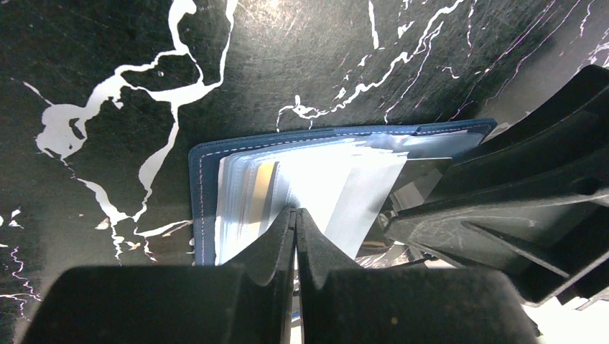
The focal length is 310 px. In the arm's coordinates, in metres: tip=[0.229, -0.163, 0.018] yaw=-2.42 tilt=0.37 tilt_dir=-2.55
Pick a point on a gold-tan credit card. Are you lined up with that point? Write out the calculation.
Gold-tan credit card: at (264, 190)
Spot straight below the gripper: (286, 194)
Gap right in the image ~ -0.012 m
Gap up in the image ~ 0.016 m
Image right, in the arm's axes = (cos(yaw), sin(yaw)) = (cos(-2.42), sin(-2.42)) = (-0.751, -0.661)
Image up, in the arm's axes = (-sin(yaw), cos(yaw)) = (0.661, -0.751)
Move = gap right * image right + gap up * image up = -0.012 * (-0.751, -0.661) + 0.016 * (0.661, -0.751) = (0.020, -0.004) m
Goal = tip + move = (0.229, -0.163) + (0.020, -0.004) = (0.249, -0.167) m
Length of the move = sqrt(0.020**2 + (-0.004)**2) = 0.02040 m
Lined up (within 0.02 m)? 0.02040 >= 0.02, so no
